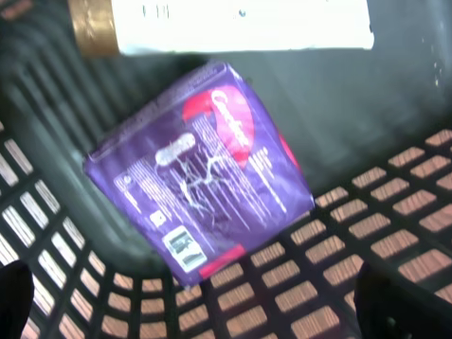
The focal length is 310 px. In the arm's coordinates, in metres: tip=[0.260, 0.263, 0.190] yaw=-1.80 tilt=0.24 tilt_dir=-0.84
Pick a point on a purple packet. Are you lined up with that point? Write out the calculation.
Purple packet: pixel (192, 168)
Spot straight below the gripper: (163, 175)
Gap right in the image ≈ 0.020 m
Gap up in the image ≈ 0.005 m
Image right, in the arm's axes = (cos(yaw), sin(yaw)) = (cos(-1.80), sin(-1.80)) = (-0.227, -0.974)
Image up, in the arm's axes = (-sin(yaw), cos(yaw)) = (0.974, -0.227)
Move = gap right * image right + gap up * image up = 0.020 * (-0.227, -0.974) + 0.005 * (0.974, -0.227) = (0.000, -0.021) m
New position = tip + move = (0.260, 0.263) + (0.000, -0.021) = (0.260, 0.242) m
Distance to move = sqrt(0.000^2 + (-0.021)^2) = 0.021 m
Lined up (within 0.02 m)? 0.021 >= 0.02, so no
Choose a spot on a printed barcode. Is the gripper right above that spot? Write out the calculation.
Printed barcode: pixel (184, 248)
Spot straight below the gripper: (163, 175)
Gap right in the image ≈ 0.014 m
Gap up in the image ≈ -0.053 m
Image right, in the arm's axes = (cos(yaw), sin(yaw)) = (cos(-1.80), sin(-1.80)) = (-0.227, -0.974)
Image up, in the arm's axes = (-sin(yaw), cos(yaw)) = (0.974, -0.227)
Move = gap right * image right + gap up * image up = 0.014 * (-0.227, -0.974) + (-0.053) * (0.974, -0.227) = (-0.055, -0.002) m
New position = tip + move = (0.260, 0.263) + (-0.055, -0.002) = (0.205, 0.261) m
Distance to move = sqrt((-0.055)^2 + (-0.002)^2) = 0.055 m
Lined up (within 0.02 m)? 0.055 >= 0.02, so no
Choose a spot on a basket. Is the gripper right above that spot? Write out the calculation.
Basket: pixel (1, 106)
Spot straight below the gripper: (163, 175)
Gap right in the image ≈ -0.115 m
Gap up in the image ≈ 0.043 m
Image right, in the arm's axes = (cos(yaw), sin(yaw)) = (cos(-1.80), sin(-1.80)) = (-0.227, -0.974)
Image up, in the arm's axes = (-sin(yaw), cos(yaw)) = (0.974, -0.227)
Move = gap right * image right + gap up * image up = -0.115 * (-0.227, -0.974) + 0.043 * (0.974, -0.227) = (0.068, 0.102) m
New position = tip + move = (0.260, 0.263) + (0.068, 0.102) = (0.328, 0.365) m
Distance to move = sqrt(0.068^2 + 0.102^2) = 0.123 m
Lined up (within 0.02 m)? 0.123 >= 0.02, so no
